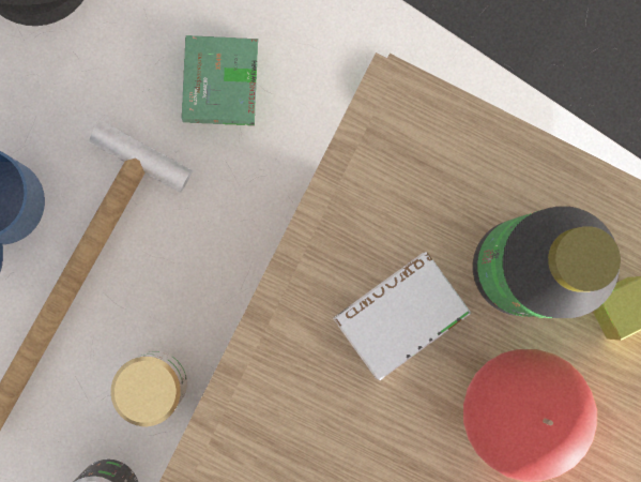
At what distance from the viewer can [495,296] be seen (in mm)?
595

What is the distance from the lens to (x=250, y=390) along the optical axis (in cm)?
61.9

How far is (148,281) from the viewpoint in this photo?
1.160 metres

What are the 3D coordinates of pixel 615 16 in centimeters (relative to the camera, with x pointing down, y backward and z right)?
(-43.8, -215.3, 57.7)

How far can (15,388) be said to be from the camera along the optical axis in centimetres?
112.2

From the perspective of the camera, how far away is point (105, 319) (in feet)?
3.789

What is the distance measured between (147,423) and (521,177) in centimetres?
52.9

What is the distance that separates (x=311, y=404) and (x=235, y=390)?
4.4 centimetres

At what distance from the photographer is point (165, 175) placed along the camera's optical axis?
3.748 ft

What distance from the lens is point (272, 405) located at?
2.031 feet

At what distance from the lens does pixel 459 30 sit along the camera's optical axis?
83.91 inches

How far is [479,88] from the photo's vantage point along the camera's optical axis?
1195mm

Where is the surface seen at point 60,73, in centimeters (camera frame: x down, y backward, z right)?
(-18.0, -116.6, -28.0)

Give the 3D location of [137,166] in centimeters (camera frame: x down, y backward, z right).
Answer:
(-7.8, -114.1, -19.2)
